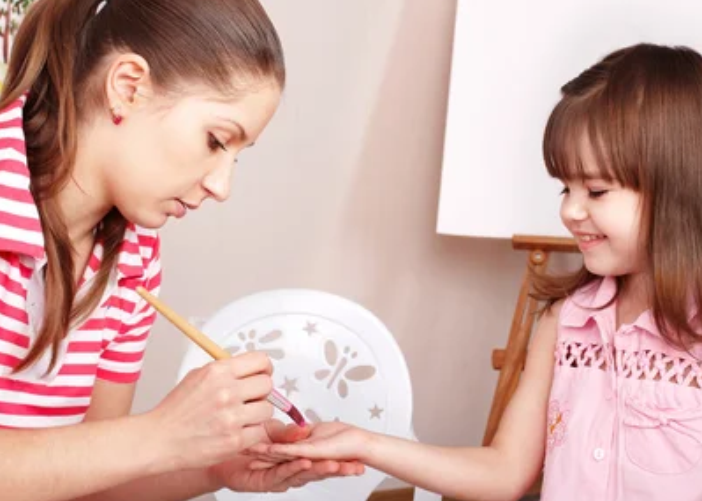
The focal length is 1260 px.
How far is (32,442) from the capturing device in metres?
1.07

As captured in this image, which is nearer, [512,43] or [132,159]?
[132,159]

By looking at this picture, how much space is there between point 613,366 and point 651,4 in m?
1.20

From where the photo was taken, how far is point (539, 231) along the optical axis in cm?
248

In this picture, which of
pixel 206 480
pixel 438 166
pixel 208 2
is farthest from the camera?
pixel 438 166

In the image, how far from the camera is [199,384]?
1105 millimetres

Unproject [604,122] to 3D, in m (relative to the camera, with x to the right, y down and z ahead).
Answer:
(0.29, -0.15, 1.46)

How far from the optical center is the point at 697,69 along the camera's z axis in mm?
1498

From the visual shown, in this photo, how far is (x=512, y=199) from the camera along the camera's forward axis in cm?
250

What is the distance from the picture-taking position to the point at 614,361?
1.50 metres

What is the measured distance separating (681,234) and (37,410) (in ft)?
2.43

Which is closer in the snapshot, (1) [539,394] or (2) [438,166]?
(1) [539,394]

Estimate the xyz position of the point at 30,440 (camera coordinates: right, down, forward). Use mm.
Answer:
(-273, 162, 1073)

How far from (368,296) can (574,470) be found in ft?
4.66

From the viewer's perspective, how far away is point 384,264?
9.50ft

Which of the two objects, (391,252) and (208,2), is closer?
(208,2)

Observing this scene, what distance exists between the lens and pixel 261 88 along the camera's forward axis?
121 centimetres

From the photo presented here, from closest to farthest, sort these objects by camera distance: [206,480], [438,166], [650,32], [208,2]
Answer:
[208,2]
[206,480]
[650,32]
[438,166]

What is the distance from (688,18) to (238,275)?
1052mm

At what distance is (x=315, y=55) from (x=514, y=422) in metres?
1.37

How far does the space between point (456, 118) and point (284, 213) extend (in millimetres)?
451

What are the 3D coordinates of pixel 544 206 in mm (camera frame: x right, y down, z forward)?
(377, -86, 2478)

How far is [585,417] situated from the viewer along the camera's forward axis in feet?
4.92
